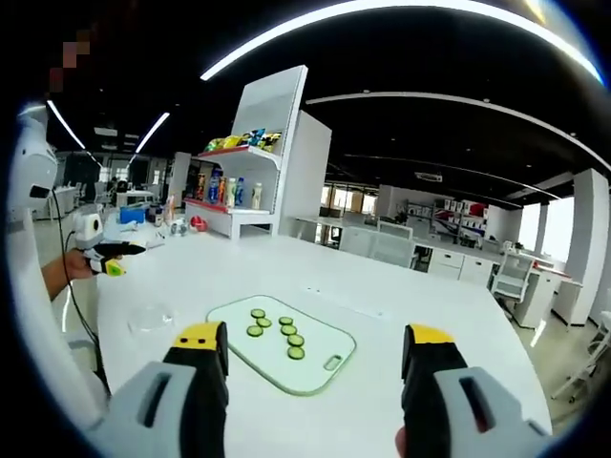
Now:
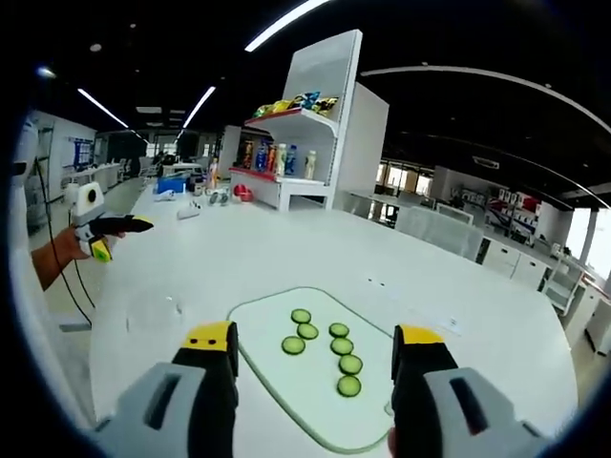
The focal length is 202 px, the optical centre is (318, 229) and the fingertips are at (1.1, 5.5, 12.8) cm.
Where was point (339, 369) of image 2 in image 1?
[288, 343]
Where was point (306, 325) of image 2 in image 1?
[262, 319]
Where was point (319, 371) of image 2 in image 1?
[274, 345]
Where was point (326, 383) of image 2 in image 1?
[279, 351]
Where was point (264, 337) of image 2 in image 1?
[234, 327]
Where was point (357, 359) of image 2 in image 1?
[300, 337]
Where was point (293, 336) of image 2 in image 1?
[254, 325]
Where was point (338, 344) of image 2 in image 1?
[286, 329]
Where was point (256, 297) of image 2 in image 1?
[225, 303]
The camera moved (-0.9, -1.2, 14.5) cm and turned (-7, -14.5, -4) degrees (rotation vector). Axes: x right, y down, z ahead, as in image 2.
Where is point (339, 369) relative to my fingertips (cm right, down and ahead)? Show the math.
Match in image 1: (288, 343)
Lens distortion: too large to triangulate
Estimated depth ≈ 21.5 cm
Right of the camera ≈ 2.8 cm
Down from the camera ≈ 18.3 cm
Offset = (right, down, depth) - fingertips = (2.8, 18.3, 21.5) - (1.1, 5.5, 12.8) = (1.7, 12.8, 8.7) cm
Is that point where the fingertips would close? no
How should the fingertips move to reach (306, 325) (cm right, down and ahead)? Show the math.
Match in image 1: (262, 319)
Lens distortion: small
With the camera's turn undone = (262, 319) rotated by (7, 14.5, 4) degrees = (311, 286)
Parallax in y = 286 - 325 = -39 px
Pixels from centre = 286 - 229 = 57 px
Depth = (focal length · move down - pixels from centre · move ahead) / parallax = (202 · (-1.2) - 57 · 14.5) / (-39) = (-242.4 - 826.5) / (-39) = -1068.9 / (-39) = 27.4 cm
Right of the camera ≈ -1.7 cm
Down from the camera ≈ 14.3 cm
Offset = (right, down, depth) - fingertips = (-1.7, 14.3, 27.4) - (1.1, 5.5, 12.8) = (-2.8, 8.8, 14.6) cm
Is that point where the fingertips would close? no
